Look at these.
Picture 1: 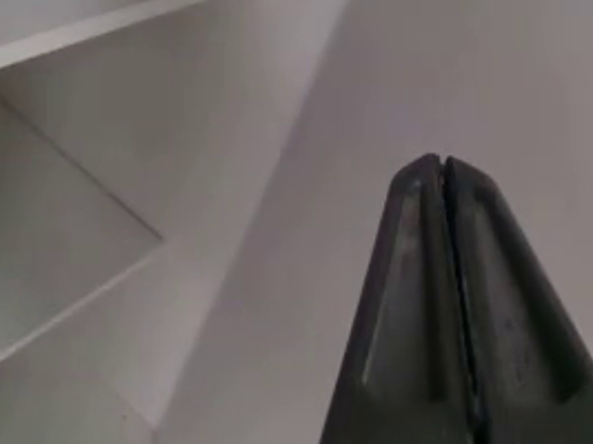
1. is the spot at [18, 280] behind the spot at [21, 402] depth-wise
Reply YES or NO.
NO
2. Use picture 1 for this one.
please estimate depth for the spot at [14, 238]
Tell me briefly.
The depth of the spot at [14, 238] is 55.0 cm.
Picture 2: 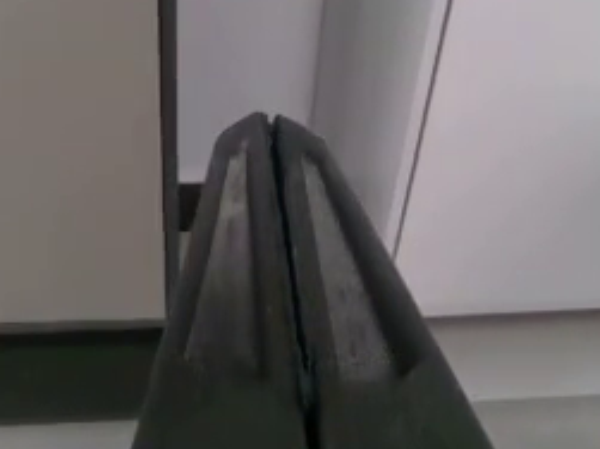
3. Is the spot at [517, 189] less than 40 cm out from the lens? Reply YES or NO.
NO
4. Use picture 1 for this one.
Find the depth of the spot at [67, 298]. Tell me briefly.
Relative to the camera, the spot at [67, 298] sits at a depth of 53.0 cm.
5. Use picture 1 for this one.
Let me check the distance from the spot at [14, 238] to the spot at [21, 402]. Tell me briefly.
Measured in 3D, the distance from the spot at [14, 238] to the spot at [21, 402] is 22.2 cm.
